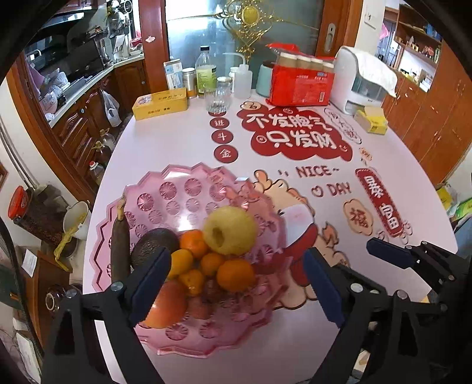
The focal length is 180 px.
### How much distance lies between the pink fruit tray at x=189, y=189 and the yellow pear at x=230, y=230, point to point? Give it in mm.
Around 121 millimeters.

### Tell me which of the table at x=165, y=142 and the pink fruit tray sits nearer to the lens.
The pink fruit tray.

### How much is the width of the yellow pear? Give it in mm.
Around 69 millimeters.

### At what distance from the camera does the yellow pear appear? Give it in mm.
Around 213 millimeters.

